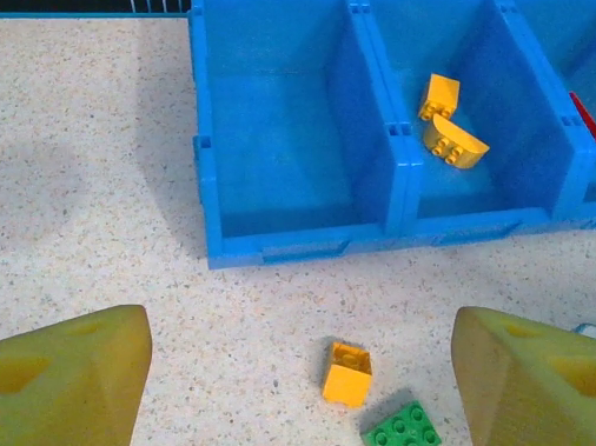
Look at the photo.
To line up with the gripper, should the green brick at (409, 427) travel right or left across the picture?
left
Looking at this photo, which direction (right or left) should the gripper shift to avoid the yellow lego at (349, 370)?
left
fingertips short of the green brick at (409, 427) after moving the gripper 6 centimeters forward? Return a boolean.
true
